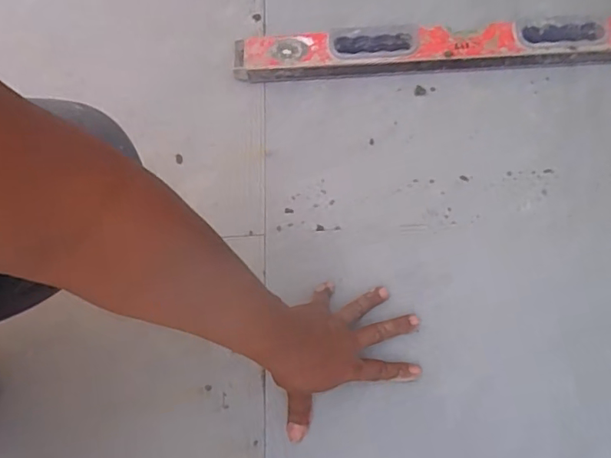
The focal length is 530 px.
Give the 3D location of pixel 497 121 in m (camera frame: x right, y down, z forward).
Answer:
(0.238, -0.132, 0.655)

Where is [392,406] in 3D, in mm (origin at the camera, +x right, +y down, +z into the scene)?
(88, 179, 516)

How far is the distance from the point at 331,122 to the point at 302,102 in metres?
0.050

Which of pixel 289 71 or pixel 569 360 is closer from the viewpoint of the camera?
pixel 569 360

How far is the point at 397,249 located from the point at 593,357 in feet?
0.766

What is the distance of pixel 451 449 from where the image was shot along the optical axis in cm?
49.4

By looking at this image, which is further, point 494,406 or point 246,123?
point 246,123

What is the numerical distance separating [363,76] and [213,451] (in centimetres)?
48.2

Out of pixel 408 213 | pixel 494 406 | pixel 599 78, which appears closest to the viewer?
pixel 494 406

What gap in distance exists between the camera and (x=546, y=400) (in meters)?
0.516

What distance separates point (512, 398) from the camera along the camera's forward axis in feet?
1.695

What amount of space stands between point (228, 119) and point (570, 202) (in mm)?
431

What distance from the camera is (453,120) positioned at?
2.155 ft

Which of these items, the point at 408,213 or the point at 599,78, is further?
the point at 599,78

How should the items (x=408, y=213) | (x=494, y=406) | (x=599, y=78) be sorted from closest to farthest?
(x=494, y=406)
(x=408, y=213)
(x=599, y=78)

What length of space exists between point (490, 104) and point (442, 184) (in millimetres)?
131

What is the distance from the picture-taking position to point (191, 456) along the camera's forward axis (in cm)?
51.4

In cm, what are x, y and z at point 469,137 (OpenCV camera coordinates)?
(20.1, -11.0, 64.5)

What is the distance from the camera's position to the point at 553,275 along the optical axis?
1.864 ft

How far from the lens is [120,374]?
1.821ft

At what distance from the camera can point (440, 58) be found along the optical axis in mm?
675

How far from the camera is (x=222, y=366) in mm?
546

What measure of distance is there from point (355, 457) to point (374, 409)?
0.050 meters
